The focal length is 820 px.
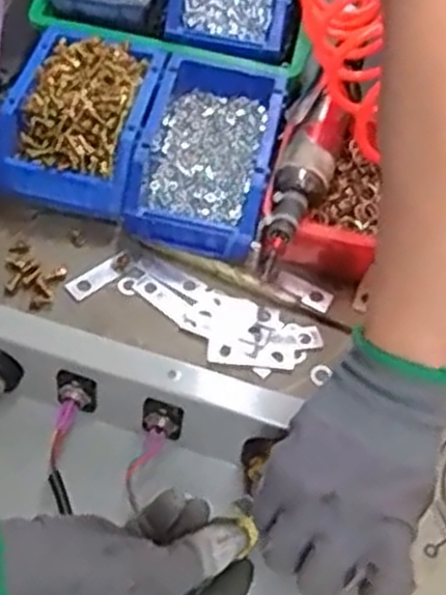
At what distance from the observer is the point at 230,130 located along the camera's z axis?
668mm

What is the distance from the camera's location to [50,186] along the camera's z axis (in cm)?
62.1

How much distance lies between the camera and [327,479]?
0.398 meters

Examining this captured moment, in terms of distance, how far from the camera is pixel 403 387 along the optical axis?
40.3cm

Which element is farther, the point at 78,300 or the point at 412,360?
the point at 78,300

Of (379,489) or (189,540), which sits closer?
(379,489)

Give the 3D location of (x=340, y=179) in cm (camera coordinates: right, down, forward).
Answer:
(9.6, -9.6, 66.1)

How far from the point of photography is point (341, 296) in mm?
634

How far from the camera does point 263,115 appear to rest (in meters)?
0.673

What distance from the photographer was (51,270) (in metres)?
0.620

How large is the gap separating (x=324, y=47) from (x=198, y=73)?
10.8 cm

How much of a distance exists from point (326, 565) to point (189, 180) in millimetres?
334

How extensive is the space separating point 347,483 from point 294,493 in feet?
0.098

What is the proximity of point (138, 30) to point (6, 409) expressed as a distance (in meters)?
0.338

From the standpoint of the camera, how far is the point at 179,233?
62.9 centimetres

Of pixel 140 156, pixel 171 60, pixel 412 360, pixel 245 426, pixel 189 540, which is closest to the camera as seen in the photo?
pixel 412 360

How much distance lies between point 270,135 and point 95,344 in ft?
0.793

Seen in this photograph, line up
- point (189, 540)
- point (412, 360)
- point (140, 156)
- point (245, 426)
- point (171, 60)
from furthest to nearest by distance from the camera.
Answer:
point (171, 60) > point (140, 156) > point (245, 426) > point (189, 540) > point (412, 360)

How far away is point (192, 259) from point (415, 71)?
1.124ft

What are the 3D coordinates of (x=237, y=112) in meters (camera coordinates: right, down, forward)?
(0.012, -0.156, 0.675)

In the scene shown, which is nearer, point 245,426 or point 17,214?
point 245,426

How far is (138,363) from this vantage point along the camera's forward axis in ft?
1.610

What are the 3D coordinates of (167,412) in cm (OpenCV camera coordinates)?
(-3.3, 6.8, 49.6)
